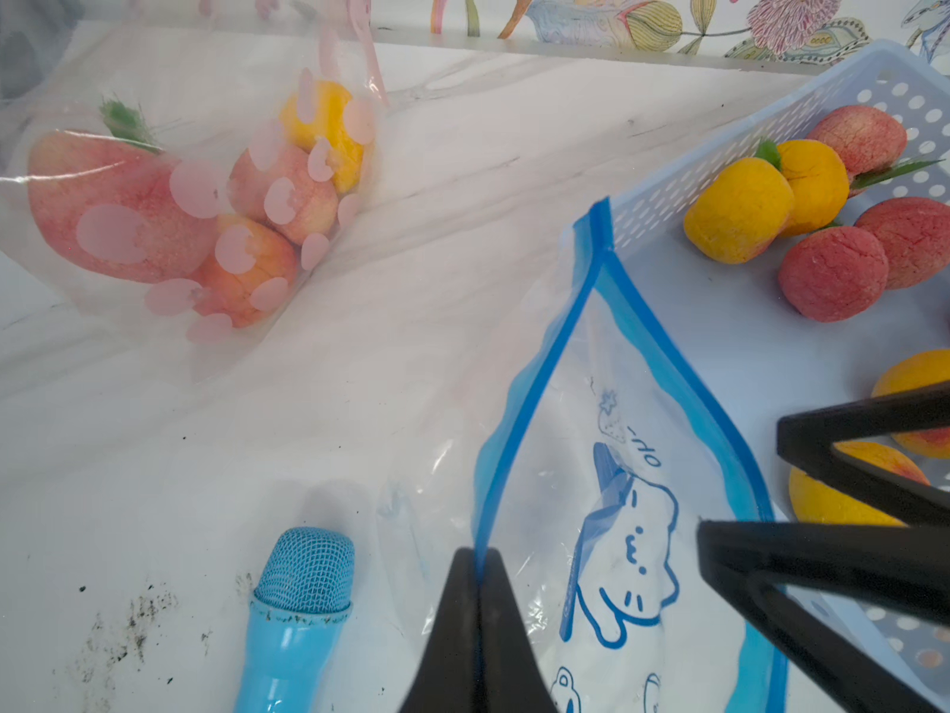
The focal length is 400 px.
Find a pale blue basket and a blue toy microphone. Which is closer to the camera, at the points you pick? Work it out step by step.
Pale blue basket: pixel (776, 365), depth ≈ 28.5 cm
Blue toy microphone: pixel (301, 595), depth ≈ 18.5 cm
Depths: 18.5 < 28.5
Closer: blue toy microphone
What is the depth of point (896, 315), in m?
0.304
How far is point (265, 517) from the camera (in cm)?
23.4
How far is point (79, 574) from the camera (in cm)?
21.8
